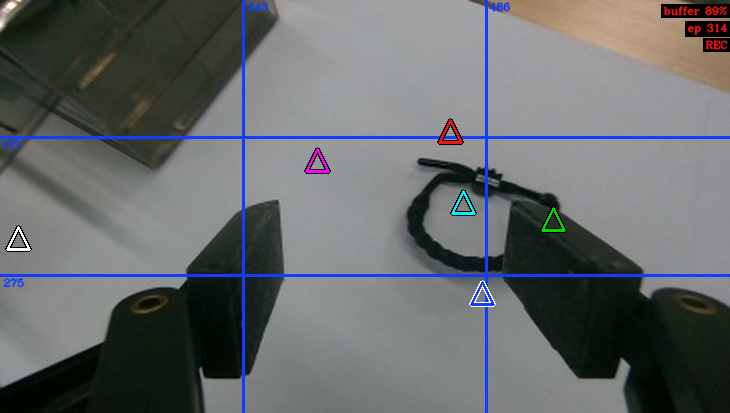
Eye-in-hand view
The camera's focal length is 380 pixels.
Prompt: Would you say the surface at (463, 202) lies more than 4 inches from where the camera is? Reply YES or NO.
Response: YES

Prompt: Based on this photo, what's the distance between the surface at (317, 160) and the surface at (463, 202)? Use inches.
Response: around 3.4 inches

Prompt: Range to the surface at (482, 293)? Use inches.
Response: around 7.4 inches

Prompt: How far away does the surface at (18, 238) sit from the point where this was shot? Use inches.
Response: around 8.4 inches

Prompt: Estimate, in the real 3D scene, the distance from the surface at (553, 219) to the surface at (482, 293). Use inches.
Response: around 4.4 inches

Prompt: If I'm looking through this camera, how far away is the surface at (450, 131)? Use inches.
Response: around 8.7 inches

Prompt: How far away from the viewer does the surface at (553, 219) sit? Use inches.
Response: around 3.4 inches

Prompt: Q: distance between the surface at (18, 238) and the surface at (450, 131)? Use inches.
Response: around 10.1 inches

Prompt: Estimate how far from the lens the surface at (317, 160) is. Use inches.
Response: around 8.6 inches

